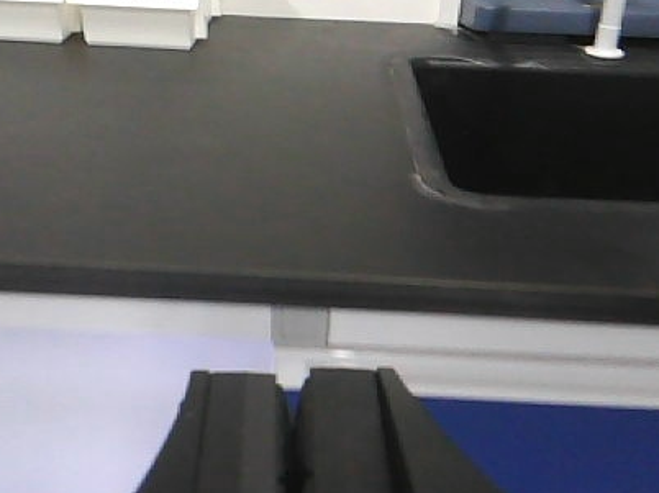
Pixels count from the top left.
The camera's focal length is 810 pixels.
Q1. Find the depth of pixel (507, 362). Answer in a sentence.
A1. In this image, the depth of pixel (507, 362) is roughly 55.7 cm.

Q2. Find the depth of pixel (422, 465). Answer in a sentence.
A2. In this image, the depth of pixel (422, 465) is roughly 9.8 cm.

Q3. Find the depth of pixel (333, 452). Answer in a sentence.
A3. In this image, the depth of pixel (333, 452) is roughly 10.6 cm.

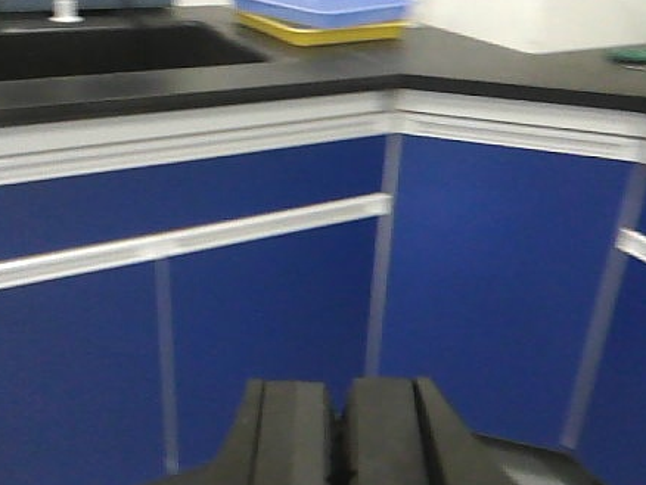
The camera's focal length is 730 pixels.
Q4. Find the depth of pixel (393, 218). Answer in a sentence.
A4. In this image, the depth of pixel (393, 218) is roughly 125.8 cm.

Q5. Find the depth of pixel (609, 351). Answer in a sentence.
A5. In this image, the depth of pixel (609, 351) is roughly 125.8 cm.

Q6. Find the depth of pixel (219, 462). Answer in a sentence.
A6. In this image, the depth of pixel (219, 462) is roughly 9.3 cm.

